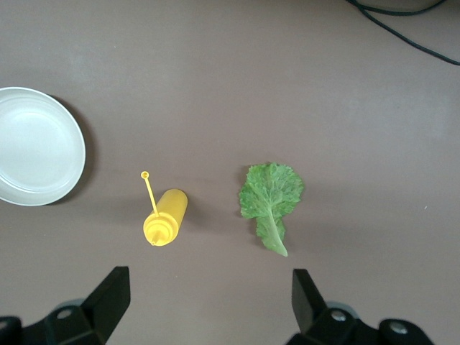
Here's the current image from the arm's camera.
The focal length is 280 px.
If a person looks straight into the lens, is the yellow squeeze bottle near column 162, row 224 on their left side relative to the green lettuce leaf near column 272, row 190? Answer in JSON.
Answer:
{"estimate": "no"}
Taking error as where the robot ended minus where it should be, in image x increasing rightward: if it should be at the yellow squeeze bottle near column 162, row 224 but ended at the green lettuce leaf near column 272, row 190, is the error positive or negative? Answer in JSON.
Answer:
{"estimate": "positive"}
